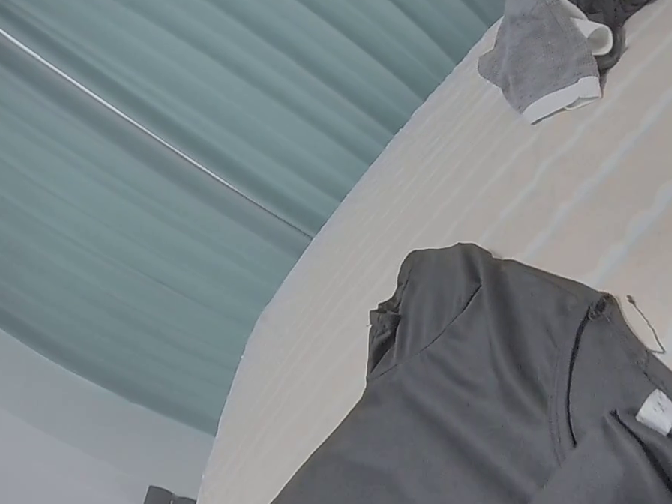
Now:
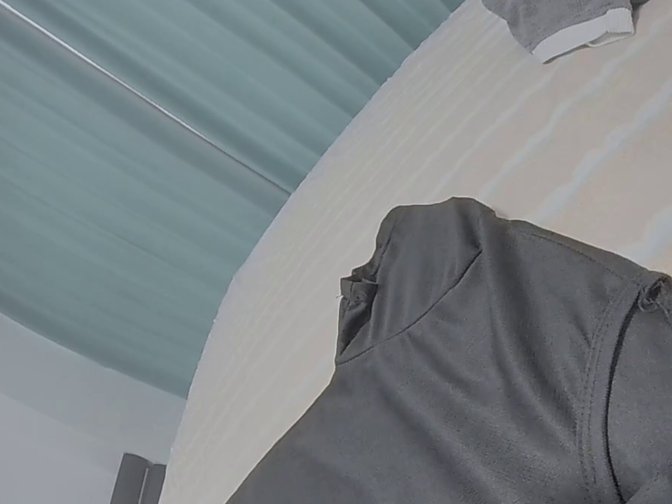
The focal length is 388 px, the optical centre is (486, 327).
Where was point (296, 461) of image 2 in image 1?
[333, 463]
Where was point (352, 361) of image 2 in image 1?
[381, 377]
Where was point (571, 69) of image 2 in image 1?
[552, 130]
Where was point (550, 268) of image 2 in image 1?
[531, 295]
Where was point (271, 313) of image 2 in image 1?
[303, 346]
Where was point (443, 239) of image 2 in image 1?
[452, 277]
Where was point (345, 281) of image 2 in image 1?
[373, 313]
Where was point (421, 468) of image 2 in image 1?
[438, 450]
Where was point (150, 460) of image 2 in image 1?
[175, 493]
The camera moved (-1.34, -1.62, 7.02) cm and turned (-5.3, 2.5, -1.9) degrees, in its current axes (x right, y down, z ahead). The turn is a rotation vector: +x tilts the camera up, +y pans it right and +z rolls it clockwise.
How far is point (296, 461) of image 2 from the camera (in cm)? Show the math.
Match in image 1: (333, 463)
Lens distortion: too large to triangulate
Estimated depth ≈ 31.1 cm
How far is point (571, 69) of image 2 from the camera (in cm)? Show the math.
Match in image 1: (552, 130)
Lens distortion: too large to triangulate
Estimated depth ≈ 31.1 cm
